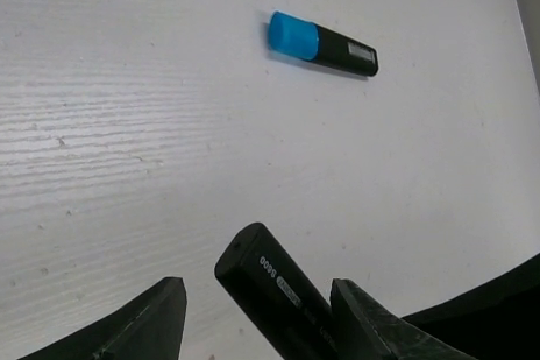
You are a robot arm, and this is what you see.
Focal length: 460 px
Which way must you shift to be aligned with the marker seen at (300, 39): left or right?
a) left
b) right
b) right

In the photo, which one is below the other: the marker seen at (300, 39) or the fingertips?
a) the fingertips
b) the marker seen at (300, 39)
a) the fingertips

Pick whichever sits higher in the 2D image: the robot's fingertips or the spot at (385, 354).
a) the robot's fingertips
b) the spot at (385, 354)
a) the robot's fingertips

